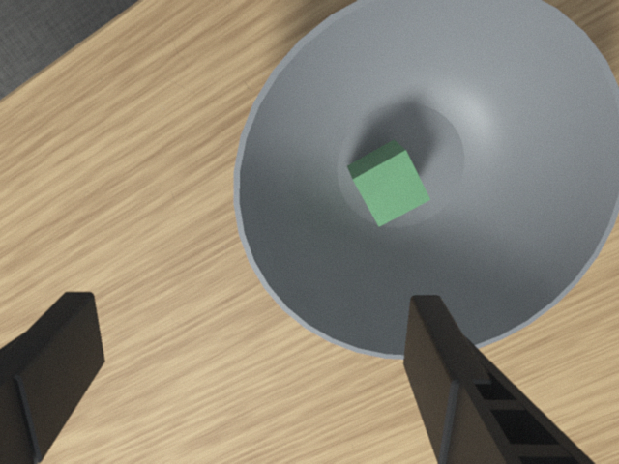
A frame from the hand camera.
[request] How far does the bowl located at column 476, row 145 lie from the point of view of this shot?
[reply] 11.1 inches
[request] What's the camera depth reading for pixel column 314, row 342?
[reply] 13.4 inches
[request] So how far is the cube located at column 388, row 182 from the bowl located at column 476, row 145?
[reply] 2.7 inches
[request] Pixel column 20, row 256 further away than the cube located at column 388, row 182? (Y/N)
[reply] Y
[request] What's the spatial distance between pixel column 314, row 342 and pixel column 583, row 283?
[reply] 7.6 inches
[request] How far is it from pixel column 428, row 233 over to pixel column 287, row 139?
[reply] 4.5 inches
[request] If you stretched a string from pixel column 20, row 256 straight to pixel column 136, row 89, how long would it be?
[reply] 5.7 inches
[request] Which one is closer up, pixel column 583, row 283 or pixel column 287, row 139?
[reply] pixel column 287, row 139
